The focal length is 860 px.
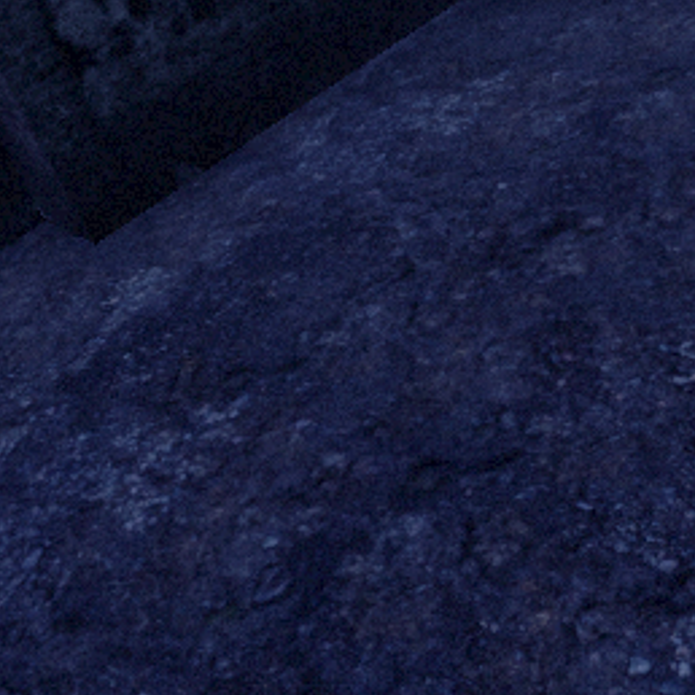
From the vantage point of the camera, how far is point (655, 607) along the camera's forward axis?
273cm

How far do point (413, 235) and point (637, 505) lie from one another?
2211 mm

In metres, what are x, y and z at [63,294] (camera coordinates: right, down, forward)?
(-1.84, -0.33, 5.46)

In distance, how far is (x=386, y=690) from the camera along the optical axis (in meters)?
2.75

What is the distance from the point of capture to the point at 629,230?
14.1ft

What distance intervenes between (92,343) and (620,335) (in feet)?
9.42

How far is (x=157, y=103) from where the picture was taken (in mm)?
5896

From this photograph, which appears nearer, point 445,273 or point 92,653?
point 92,653

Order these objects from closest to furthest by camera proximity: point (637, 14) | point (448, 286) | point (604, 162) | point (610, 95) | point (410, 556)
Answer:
point (410, 556)
point (448, 286)
point (604, 162)
point (610, 95)
point (637, 14)

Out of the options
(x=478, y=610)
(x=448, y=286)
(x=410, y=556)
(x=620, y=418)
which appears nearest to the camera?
(x=478, y=610)

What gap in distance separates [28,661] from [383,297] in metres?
2.37

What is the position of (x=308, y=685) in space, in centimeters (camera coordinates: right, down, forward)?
(-14, 113, 283)

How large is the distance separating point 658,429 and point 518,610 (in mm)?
924

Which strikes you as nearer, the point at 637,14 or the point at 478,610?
the point at 478,610

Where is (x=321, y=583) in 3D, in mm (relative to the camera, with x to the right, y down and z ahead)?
(-101, 873, 3144)

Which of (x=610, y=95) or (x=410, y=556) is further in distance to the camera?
(x=610, y=95)

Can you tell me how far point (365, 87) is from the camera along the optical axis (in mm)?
6634

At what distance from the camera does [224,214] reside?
18.6 feet

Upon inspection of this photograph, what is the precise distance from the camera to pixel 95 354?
189 inches

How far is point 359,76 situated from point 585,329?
3752mm

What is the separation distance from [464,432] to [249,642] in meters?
1.20

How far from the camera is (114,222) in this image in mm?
5938

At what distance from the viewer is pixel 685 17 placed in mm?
5953
